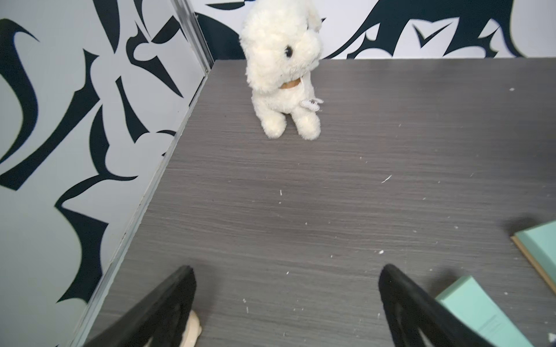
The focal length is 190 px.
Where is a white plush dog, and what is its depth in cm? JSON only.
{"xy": [281, 42], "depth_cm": 24.9}
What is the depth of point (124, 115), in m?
0.38
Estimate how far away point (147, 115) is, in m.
0.43
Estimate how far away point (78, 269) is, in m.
0.32
